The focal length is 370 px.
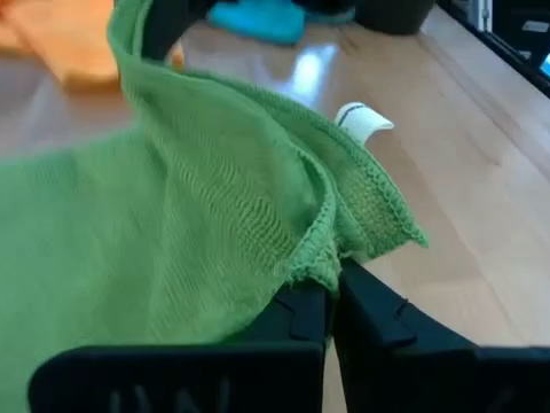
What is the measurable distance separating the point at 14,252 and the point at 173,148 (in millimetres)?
74

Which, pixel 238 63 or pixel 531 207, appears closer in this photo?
pixel 531 207

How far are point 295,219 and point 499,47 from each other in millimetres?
413

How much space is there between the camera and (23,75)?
0.253 m

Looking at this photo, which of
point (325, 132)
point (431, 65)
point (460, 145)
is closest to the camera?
point (325, 132)

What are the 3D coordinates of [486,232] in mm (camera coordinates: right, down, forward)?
(116, 14, 196)

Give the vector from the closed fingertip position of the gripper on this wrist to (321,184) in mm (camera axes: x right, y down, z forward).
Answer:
(-2, -27, 3)

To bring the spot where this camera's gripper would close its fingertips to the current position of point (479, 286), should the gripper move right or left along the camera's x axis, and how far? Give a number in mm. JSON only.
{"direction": "right", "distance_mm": 81}

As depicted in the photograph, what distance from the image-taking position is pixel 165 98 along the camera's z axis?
0.474 ft

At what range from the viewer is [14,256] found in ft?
0.484

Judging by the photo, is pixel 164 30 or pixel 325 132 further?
pixel 164 30

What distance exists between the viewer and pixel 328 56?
12.97 inches

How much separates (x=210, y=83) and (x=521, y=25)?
0.606m

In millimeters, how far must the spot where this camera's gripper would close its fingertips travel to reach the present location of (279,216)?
25

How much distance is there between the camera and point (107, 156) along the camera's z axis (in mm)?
186

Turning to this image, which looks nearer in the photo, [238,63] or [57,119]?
[57,119]

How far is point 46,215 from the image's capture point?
16.3cm

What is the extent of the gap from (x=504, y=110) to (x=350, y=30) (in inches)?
6.79

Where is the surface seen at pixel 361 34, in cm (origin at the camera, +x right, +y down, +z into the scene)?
(8.9, -17.6, 37.6)

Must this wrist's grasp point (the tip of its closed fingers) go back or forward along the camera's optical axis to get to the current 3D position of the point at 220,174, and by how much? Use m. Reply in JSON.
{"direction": "forward", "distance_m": 0.029}

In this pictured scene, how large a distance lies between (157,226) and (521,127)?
0.934ft

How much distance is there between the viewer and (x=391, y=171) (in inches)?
8.82

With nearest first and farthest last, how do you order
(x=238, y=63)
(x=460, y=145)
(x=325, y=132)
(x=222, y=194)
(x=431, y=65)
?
(x=325, y=132)
(x=222, y=194)
(x=460, y=145)
(x=238, y=63)
(x=431, y=65)

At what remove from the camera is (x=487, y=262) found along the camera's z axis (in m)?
0.181

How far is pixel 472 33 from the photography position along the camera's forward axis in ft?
1.390

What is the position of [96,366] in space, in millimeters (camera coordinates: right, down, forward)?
(-17, 15, 35)

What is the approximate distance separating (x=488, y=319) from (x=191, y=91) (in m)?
0.157
